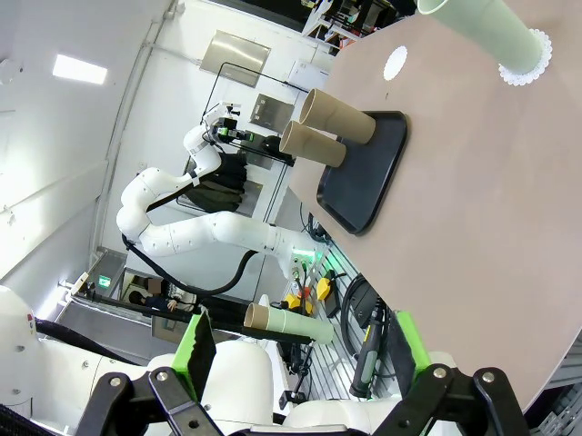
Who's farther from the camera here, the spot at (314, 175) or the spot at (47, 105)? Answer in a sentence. The spot at (47, 105), it's more distant.
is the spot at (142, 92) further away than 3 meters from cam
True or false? True.
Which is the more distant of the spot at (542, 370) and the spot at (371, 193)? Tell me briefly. The spot at (371, 193), I'd say.
